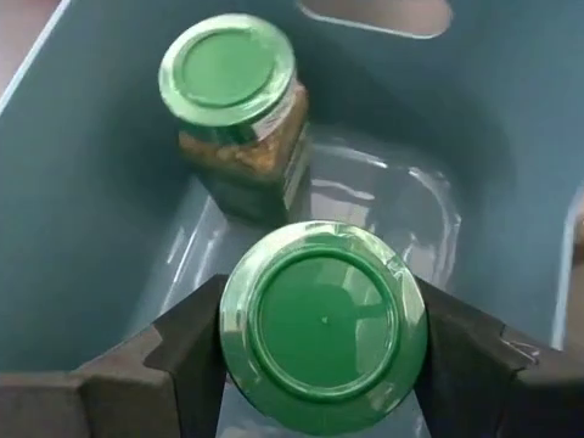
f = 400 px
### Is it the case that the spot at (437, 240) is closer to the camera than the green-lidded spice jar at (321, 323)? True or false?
False.

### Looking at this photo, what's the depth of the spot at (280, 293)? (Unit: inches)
3.3 in.

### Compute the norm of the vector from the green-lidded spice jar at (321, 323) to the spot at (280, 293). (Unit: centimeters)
1.1 cm.

